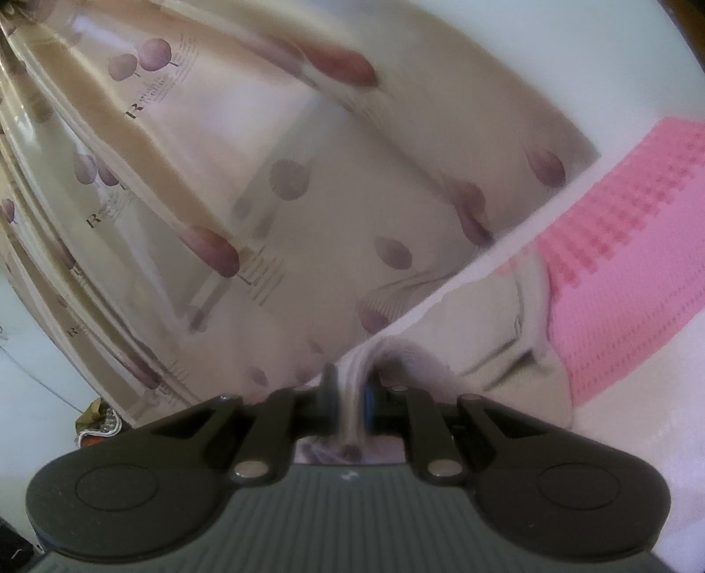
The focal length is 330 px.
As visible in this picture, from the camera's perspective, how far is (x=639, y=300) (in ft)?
0.65

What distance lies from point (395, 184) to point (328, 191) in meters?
0.12

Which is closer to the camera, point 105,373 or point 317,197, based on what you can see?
point 317,197

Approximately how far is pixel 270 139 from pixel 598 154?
572mm

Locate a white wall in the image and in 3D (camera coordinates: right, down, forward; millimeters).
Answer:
[551,53], at (306, -387, 341)

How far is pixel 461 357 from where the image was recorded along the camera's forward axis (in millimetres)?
337

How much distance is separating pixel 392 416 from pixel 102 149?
0.76 meters

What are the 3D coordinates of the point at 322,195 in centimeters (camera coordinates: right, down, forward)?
(-6.1, -18.6, 56.8)

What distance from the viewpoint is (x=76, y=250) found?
27.92 inches

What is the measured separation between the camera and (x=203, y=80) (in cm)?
50.1

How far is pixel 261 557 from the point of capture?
0.116ft

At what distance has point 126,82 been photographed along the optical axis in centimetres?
50.1

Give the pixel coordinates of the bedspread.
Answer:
[639, 221]

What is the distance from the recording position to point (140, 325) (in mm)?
777

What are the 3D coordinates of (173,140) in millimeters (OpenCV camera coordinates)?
(-383, -330, 552)

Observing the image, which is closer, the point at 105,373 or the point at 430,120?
the point at 430,120

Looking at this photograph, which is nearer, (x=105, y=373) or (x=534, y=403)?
(x=534, y=403)

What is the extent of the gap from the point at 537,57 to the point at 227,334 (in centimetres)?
89.3

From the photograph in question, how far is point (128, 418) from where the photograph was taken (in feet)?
3.28
